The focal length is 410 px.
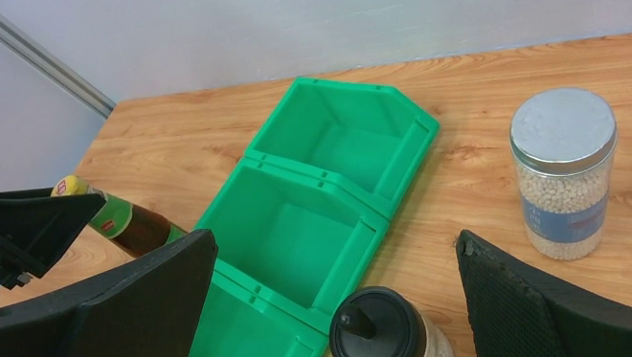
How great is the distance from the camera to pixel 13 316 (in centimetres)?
7.6

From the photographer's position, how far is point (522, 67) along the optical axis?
450 mm

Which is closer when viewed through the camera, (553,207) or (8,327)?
(8,327)

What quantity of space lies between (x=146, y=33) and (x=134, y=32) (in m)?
0.024

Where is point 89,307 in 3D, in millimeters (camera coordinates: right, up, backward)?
(-45, -26, -84)

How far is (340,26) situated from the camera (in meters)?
0.534

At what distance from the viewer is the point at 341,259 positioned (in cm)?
38.1

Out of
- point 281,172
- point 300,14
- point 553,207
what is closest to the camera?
point 553,207

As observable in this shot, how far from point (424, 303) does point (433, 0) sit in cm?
33.0

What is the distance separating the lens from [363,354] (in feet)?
0.846

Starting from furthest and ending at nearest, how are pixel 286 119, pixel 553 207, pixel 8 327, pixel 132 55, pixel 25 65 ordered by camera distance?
1. pixel 25 65
2. pixel 132 55
3. pixel 286 119
4. pixel 553 207
5. pixel 8 327

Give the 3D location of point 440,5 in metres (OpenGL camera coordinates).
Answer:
(0.142, 0.197, -0.458)

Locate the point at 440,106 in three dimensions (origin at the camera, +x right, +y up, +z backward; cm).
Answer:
(14.8, 8.5, -47.9)

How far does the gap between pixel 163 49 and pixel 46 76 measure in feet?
0.996

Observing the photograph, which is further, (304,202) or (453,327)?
(304,202)

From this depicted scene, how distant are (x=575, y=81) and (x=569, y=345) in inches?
16.92

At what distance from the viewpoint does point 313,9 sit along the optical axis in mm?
524

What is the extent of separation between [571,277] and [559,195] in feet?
0.369

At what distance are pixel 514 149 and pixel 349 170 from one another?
0.844 feet

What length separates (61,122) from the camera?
2.812 ft

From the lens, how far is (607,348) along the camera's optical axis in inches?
2.19

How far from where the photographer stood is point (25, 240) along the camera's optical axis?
0.351 m

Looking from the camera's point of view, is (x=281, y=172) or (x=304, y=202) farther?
(x=304, y=202)
